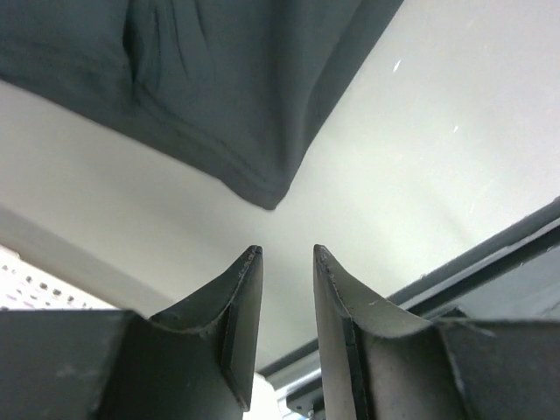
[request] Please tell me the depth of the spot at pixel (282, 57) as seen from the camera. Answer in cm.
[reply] 15.9 cm
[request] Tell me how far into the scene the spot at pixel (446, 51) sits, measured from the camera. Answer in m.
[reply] 0.166 m
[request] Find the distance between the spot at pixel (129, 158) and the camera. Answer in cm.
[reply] 19.5 cm
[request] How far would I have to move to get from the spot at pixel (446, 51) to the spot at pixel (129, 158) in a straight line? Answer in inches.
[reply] 7.0 in
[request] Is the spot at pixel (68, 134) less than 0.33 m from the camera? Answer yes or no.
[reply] yes
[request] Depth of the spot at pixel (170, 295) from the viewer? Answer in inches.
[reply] 10.4 in
